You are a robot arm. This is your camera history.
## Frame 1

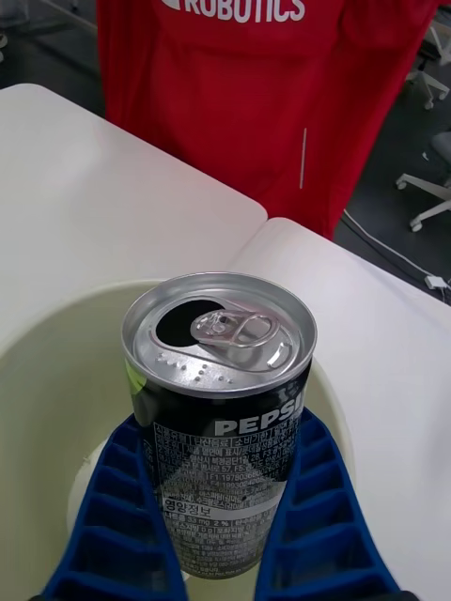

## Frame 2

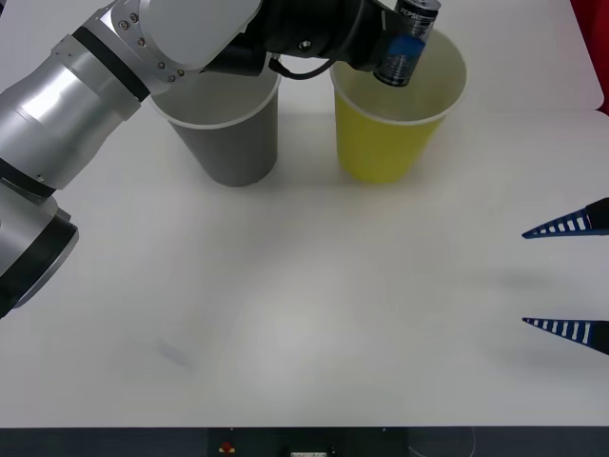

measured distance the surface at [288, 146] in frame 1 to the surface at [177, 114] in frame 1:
22.0 cm
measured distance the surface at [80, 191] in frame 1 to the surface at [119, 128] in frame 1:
23.5 cm
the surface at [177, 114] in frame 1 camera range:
69.2 cm
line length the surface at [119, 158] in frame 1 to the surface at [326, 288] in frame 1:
45.1 cm
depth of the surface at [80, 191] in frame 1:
62.1 cm
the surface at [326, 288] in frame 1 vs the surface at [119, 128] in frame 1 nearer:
the surface at [326, 288] in frame 1
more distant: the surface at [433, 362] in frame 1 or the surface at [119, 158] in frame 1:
the surface at [119, 158] in frame 1
